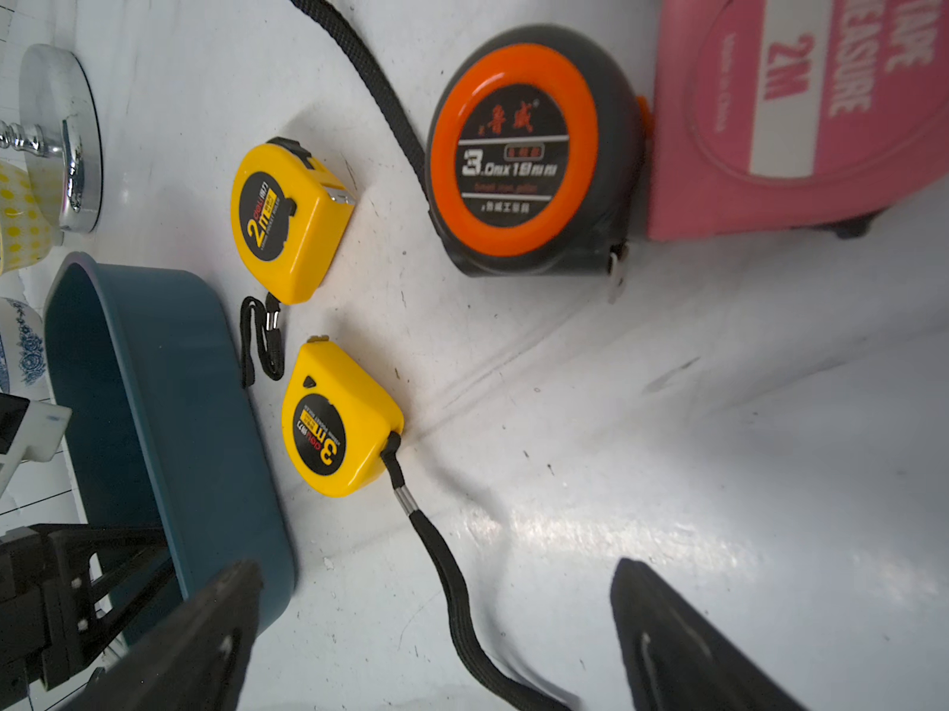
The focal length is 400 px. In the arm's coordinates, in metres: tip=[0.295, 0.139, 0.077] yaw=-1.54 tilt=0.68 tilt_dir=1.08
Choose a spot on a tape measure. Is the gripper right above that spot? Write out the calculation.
Tape measure: pixel (536, 137)
Where the gripper would land: (539, 482)
Offset right in the image ~ 0.011 m
Offset up in the image ~ 0.098 m
Image right, in the arm's axes = (cos(yaw), sin(yaw)) = (cos(-1.54), sin(-1.54)) = (0.031, -1.000)
Image up, in the arm's axes = (-sin(yaw), cos(yaw)) = (1.000, 0.031)
Move = offset right * image right + offset up * image up = 0.011 * (0.031, -1.000) + 0.098 * (1.000, 0.031) = (0.098, -0.008) m
New position = tip + move = (0.295, 0.139) + (0.098, -0.008) = (0.393, 0.131) m
Distance to move = sqrt(0.098**2 + (-0.008)**2) = 0.098 m
Lined up (within 0.02 m)? 0.098 >= 0.02, so no
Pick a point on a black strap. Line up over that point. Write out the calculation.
Black strap: pixel (271, 351)
Where the gripper would land: (539, 482)
Offset right in the image ~ -0.152 m
Offset up in the image ~ 0.034 m
Image right, in the arm's axes = (cos(yaw), sin(yaw)) = (cos(-1.54), sin(-1.54)) = (0.031, -1.000)
Image up, in the arm's axes = (-sin(yaw), cos(yaw)) = (1.000, 0.031)
Move = offset right * image right + offset up * image up = -0.152 * (0.031, -1.000) + 0.034 * (1.000, 0.031) = (0.029, 0.153) m
New position = tip + move = (0.295, 0.139) + (0.029, 0.153) = (0.324, 0.292) m
Distance to move = sqrt(0.029**2 + 0.153**2) = 0.156 m
Already lined up (within 0.02 m)? 0.156 >= 0.02, so no
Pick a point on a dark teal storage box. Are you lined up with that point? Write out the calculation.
Dark teal storage box: pixel (164, 440)
Where the gripper would land: (539, 482)
Offset right in the image ~ -0.178 m
Offset up in the image ~ -0.008 m (measured in the arm's xy plane; from this camera angle, the point appears above the landing spot)
Image right, in the arm's axes = (cos(yaw), sin(yaw)) = (cos(-1.54), sin(-1.54)) = (0.031, -1.000)
Image up, in the arm's axes = (-sin(yaw), cos(yaw)) = (1.000, 0.031)
Move = offset right * image right + offset up * image up = -0.178 * (0.031, -1.000) + (-0.008) * (1.000, 0.031) = (-0.014, 0.178) m
New position = tip + move = (0.295, 0.139) + (-0.014, 0.178) = (0.281, 0.317) m
Distance to move = sqrt((-0.014)**2 + 0.178**2) = 0.179 m
Lined up (within 0.02 m)? 0.179 >= 0.02, so no
